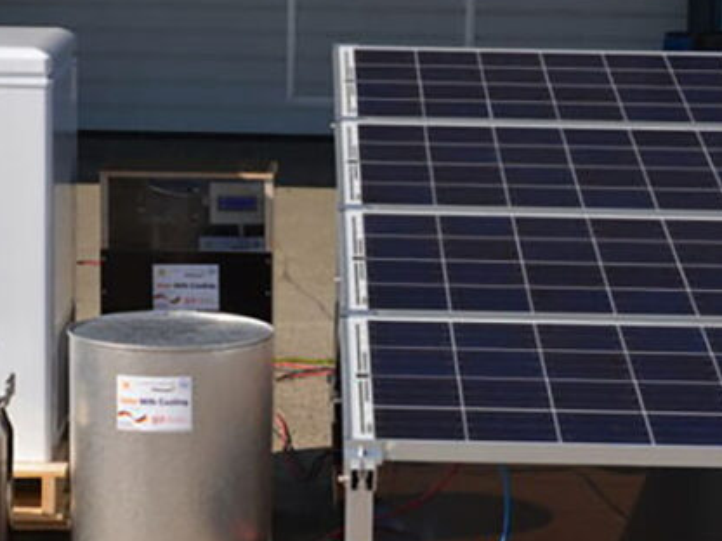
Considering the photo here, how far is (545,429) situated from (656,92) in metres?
2.20

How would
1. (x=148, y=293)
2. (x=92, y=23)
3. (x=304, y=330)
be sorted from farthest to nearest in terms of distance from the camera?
(x=92, y=23), (x=304, y=330), (x=148, y=293)

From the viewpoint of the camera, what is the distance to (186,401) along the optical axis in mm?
6548

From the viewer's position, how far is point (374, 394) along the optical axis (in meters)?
6.17

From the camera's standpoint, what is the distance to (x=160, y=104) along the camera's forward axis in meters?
17.5

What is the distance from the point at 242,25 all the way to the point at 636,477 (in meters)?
9.80

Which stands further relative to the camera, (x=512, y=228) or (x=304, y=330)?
(x=304, y=330)

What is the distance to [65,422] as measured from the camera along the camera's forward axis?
758 cm

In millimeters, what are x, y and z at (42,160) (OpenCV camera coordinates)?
(-924, -320, 7153)

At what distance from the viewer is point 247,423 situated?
6.66 m

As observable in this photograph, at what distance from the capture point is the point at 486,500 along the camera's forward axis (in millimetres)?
7688

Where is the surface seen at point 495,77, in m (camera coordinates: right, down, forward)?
(0.44, -0.63, 8.03)

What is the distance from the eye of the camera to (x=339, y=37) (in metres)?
17.5

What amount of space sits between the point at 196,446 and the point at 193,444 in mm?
11

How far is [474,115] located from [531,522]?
128cm

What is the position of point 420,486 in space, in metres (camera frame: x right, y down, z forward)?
(0.19, 0.68, 7.78)

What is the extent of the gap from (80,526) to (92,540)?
74 millimetres

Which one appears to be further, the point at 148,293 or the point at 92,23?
the point at 92,23

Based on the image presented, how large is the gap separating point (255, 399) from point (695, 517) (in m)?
1.67

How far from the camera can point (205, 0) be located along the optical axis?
17.4 m

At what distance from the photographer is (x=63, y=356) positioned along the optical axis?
24.7 ft

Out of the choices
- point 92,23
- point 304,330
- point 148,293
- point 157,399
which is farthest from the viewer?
point 92,23
